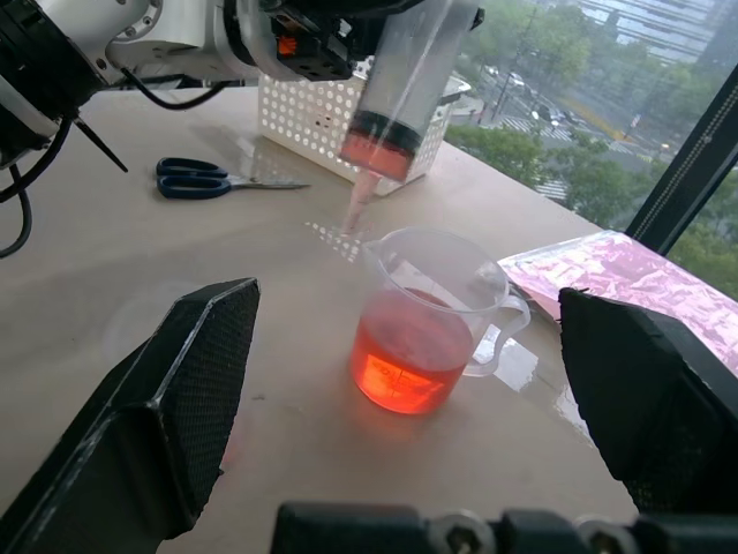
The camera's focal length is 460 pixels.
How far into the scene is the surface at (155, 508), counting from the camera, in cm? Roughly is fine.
7 centimetres from the camera.

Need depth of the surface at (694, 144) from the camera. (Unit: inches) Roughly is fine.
28 inches or so.

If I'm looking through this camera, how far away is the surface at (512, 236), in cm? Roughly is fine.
55 centimetres, roughly.

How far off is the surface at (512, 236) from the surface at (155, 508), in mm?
I'd say 536 millimetres.

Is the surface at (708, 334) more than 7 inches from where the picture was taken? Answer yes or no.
yes

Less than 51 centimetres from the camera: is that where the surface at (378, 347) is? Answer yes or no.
yes

